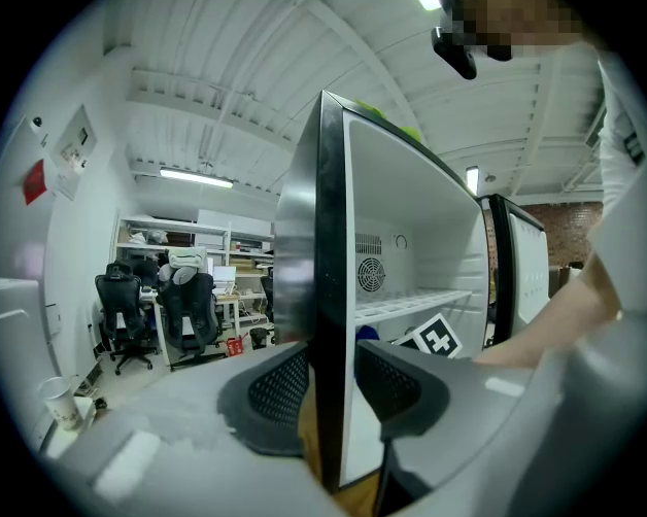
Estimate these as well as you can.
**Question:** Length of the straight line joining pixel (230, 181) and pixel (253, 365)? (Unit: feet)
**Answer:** 9.7

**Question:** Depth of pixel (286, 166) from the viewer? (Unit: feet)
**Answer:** 8.3

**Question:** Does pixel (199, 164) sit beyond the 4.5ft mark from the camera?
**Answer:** Yes.

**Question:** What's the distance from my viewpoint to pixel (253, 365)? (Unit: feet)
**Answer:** 0.2

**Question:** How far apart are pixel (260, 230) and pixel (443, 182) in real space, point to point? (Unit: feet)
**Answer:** 13.7

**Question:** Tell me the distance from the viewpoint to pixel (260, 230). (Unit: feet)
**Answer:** 12.8

